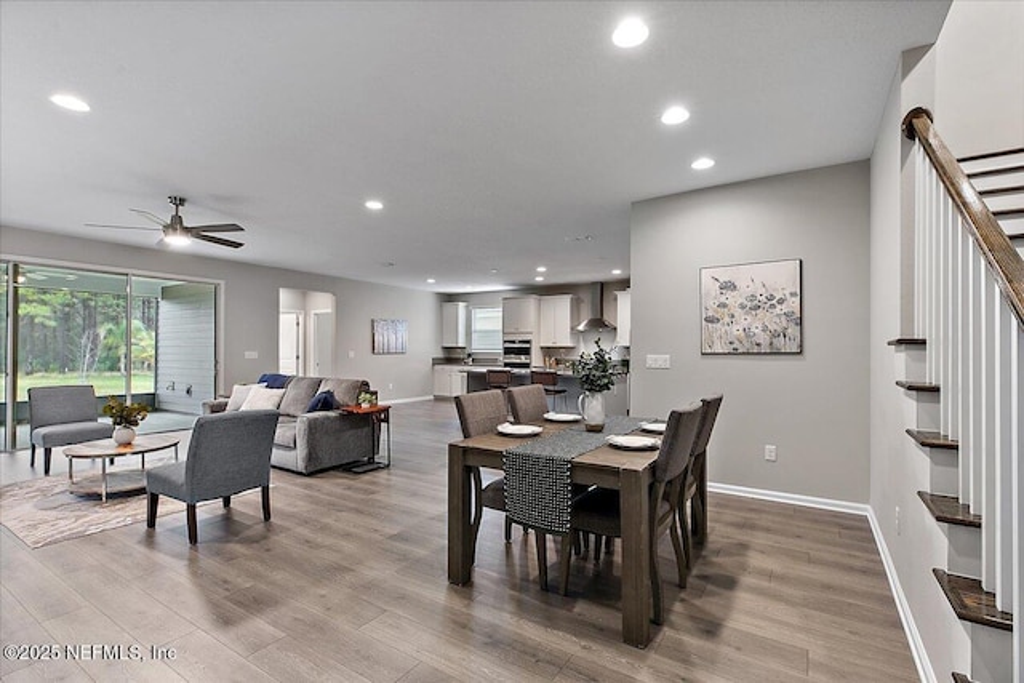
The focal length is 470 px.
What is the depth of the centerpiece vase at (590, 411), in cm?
285.7
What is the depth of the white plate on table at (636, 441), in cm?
238.5
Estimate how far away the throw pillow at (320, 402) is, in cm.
493.8
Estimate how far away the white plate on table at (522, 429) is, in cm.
273.8
